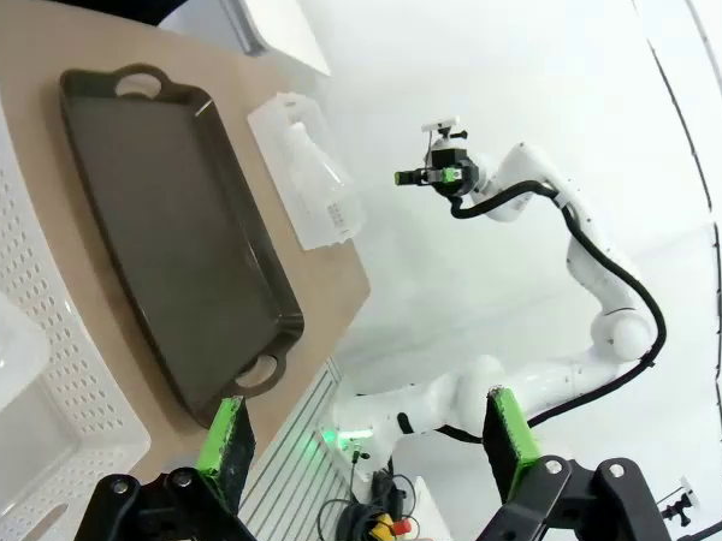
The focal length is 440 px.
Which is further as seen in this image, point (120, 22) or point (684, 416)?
point (684, 416)

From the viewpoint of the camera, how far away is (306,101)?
816mm

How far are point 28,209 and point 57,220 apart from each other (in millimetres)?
110

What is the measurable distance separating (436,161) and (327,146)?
22.6cm

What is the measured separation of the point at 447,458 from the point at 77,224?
1.859 m

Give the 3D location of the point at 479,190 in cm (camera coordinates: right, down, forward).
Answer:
(25.4, -17.1, 90.1)

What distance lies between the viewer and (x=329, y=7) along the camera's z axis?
1381 millimetres

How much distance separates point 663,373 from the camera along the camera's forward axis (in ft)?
5.091

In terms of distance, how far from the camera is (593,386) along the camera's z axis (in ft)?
2.578

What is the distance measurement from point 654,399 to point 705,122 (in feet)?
3.945

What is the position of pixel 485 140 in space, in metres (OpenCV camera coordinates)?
(0.445, -0.466, 1.471)

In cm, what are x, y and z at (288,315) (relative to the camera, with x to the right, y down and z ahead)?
(-10.6, 6.5, 62.6)

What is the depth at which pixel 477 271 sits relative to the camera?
5.366ft

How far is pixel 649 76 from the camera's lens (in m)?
1.231

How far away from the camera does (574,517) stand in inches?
3.51

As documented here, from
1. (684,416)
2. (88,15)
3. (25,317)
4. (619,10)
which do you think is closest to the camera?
(25,317)

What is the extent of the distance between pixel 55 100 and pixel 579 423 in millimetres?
2050

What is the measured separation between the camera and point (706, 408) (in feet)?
5.013

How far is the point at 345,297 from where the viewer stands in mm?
892

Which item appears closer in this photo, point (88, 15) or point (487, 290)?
point (88, 15)

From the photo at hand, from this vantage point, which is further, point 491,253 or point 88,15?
point 491,253

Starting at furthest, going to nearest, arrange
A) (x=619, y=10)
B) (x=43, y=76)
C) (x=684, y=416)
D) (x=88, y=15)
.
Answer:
(x=684, y=416), (x=619, y=10), (x=88, y=15), (x=43, y=76)

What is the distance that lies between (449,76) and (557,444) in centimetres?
161.1
